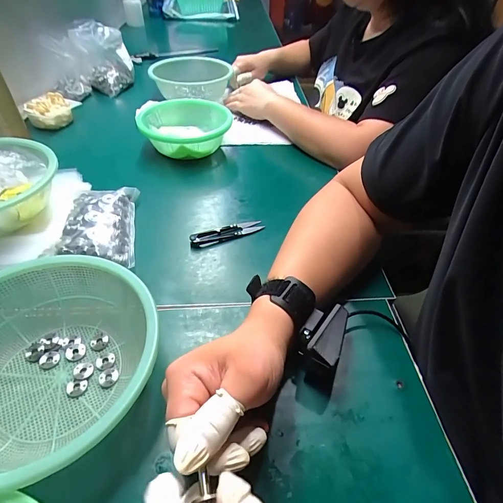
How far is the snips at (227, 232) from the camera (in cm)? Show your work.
Endpoints: (190, 243), (264, 225)
Physical size: about 10.4 cm
Apparent size = sqrt((264 - 190)^2 + (243 - 225)^2) = 76 px
Focal length: about 330 px
Distance = focal length * physical size / apparent size = 330 * 10.4 / 76 = 45.2 cm
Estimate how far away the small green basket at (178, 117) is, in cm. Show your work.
Endpoints: (135, 120), (232, 120)
Physical size: about 18.0 cm
Apparent size = 232 - 135 = 97 px
Distance = focal length * physical size / apparent size = 330 * 18.0 / 97 = 61.2 cm
